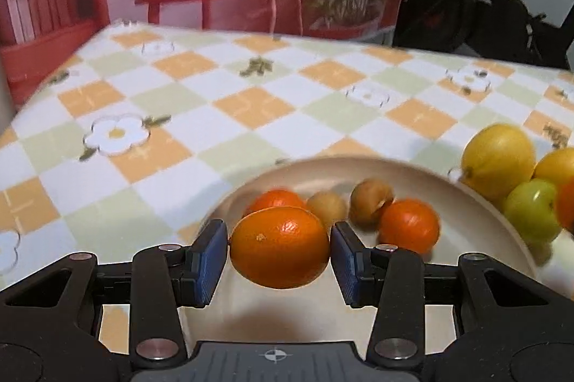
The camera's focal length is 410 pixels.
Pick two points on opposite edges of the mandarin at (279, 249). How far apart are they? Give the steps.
Physical span ≈ 3.1 cm
Edges: (279, 206), (279, 289)
Span in the image = 289 - 206 = 83 px
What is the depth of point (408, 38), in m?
1.457
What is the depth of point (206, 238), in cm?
12.9
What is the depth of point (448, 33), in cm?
133.8
